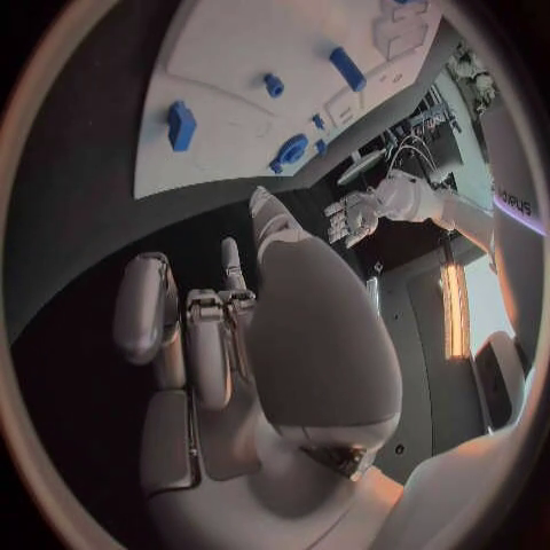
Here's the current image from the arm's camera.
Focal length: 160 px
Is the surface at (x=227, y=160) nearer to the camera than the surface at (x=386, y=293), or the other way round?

The surface at (x=227, y=160) is in front.

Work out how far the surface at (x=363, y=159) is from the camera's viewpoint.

Somewhere near 114.2 centimetres.

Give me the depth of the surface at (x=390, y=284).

It's about 216.8 centimetres away.

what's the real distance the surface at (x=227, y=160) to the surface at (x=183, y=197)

Roughly 7.5 centimetres.

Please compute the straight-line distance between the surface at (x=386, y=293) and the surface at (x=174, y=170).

Estimated: 285.5 centimetres.

